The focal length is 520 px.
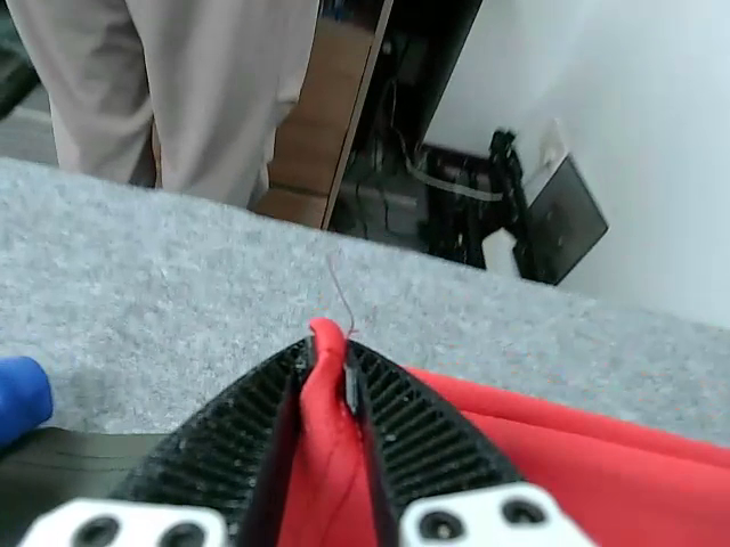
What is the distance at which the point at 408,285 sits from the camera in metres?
0.372

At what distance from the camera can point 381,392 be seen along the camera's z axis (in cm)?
11.2

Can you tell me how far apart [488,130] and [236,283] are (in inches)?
42.89

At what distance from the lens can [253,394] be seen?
0.107 m

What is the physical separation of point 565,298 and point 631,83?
27.33 inches

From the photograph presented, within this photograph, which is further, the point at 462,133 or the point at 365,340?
the point at 462,133

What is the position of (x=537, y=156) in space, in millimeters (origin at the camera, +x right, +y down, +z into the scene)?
(417, -249, 1165)

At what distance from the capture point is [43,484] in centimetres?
23.4

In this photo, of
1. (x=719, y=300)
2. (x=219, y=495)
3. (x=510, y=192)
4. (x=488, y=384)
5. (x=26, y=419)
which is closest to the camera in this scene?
(x=219, y=495)

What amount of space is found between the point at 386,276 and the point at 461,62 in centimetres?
93.4

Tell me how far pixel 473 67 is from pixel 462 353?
3.250 feet

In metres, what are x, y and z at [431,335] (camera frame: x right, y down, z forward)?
(0.054, 0.046, 0.348)

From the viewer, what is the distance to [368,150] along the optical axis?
1305 mm

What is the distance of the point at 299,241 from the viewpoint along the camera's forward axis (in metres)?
0.382

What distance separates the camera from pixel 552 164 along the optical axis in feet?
3.620

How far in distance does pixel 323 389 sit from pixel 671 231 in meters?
0.833

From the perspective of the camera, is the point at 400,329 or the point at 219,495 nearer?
the point at 219,495

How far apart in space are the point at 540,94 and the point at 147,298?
1118mm

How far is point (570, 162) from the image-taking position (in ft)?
3.397

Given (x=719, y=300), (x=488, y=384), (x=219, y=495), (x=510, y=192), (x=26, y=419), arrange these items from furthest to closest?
(x=510, y=192), (x=719, y=300), (x=488, y=384), (x=26, y=419), (x=219, y=495)

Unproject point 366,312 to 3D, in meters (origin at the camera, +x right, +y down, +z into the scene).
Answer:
(0.010, 0.030, 0.350)

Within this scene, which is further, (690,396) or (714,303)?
(714,303)

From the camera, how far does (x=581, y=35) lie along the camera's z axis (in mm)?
1048
